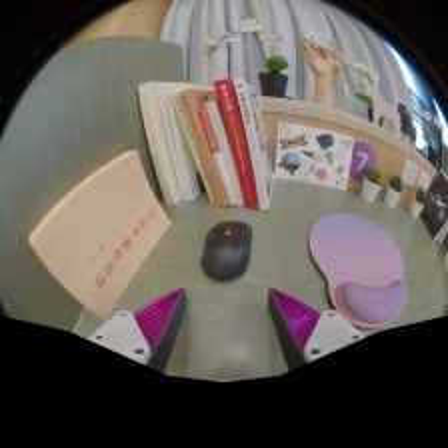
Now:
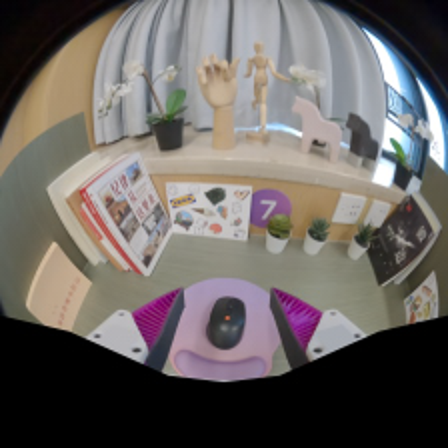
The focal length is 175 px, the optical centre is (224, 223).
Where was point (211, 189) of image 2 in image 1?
[322, 133]
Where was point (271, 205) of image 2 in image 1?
[364, 157]
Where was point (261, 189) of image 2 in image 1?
[359, 141]
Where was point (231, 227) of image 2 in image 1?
[334, 174]
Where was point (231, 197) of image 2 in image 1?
[337, 144]
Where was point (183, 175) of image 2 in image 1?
[297, 116]
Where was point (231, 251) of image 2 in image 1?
[337, 195]
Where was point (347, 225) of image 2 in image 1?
[408, 186]
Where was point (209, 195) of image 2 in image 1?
[319, 139]
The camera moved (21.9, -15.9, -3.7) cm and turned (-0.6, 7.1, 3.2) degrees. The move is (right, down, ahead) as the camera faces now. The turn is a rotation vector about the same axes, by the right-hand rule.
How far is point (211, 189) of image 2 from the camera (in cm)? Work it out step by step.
Same point in image 1: (322, 133)
Lens distortion: too large to triangulate
Estimated depth ≈ 40.6 cm
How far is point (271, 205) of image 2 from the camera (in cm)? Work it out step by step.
Same point in image 1: (364, 157)
Lens distortion: too large to triangulate
Estimated depth ≈ 41.4 cm
